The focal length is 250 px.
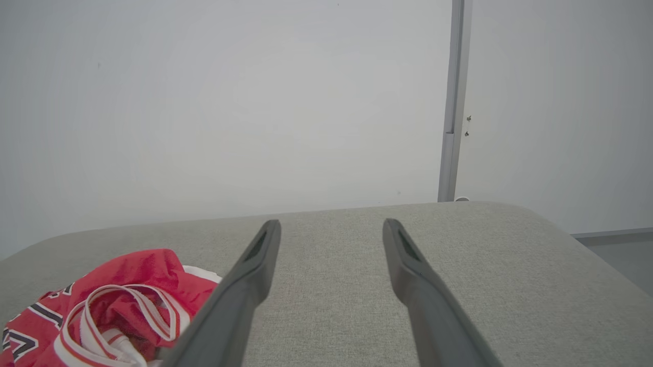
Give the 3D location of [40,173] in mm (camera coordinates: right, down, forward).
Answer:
(-764, -28, 646)

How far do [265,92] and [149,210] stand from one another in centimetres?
45.6

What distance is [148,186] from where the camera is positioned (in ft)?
2.155

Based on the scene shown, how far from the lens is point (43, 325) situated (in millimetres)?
224

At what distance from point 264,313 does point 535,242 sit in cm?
38.1

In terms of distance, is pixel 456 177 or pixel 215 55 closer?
pixel 215 55

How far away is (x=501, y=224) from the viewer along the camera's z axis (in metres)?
0.405

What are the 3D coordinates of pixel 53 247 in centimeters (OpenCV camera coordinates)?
(-55.0, 13.0, 49.2)

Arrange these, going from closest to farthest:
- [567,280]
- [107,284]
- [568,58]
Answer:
1. [107,284]
2. [567,280]
3. [568,58]

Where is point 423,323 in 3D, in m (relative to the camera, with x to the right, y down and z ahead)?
(0.026, 0.037, 0.066)

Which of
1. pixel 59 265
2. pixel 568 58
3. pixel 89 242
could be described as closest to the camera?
pixel 59 265

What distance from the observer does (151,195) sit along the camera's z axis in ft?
2.189

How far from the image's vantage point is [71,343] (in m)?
0.192

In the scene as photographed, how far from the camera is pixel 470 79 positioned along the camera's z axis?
62.1cm

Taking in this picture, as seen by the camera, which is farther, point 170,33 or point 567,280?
point 170,33

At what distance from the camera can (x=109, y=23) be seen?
1.690 feet

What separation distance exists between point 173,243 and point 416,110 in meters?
0.564

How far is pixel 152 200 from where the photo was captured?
67.2cm

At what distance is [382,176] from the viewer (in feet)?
2.117

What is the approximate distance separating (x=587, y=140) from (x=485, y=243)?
2.037 feet

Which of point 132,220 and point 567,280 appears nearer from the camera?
point 567,280

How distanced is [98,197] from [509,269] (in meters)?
0.916

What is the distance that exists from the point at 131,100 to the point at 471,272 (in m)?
0.742
